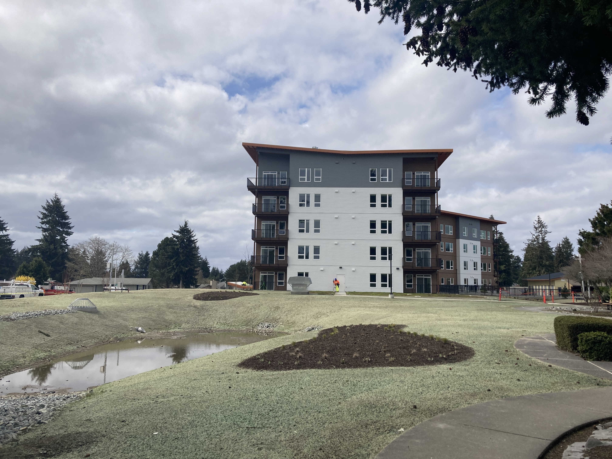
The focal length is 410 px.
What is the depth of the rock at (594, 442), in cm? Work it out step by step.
Opposite edges: (585, 447), (605, 443)
Actual span ≈ 24.5 cm
Span in pixels = sqrt((605 - 585)^2 + (447 - 443)^2) = 20 px
Depth = focal length * actual span / span in pixels = 410 * 24.5 / 20 = 502.2 cm
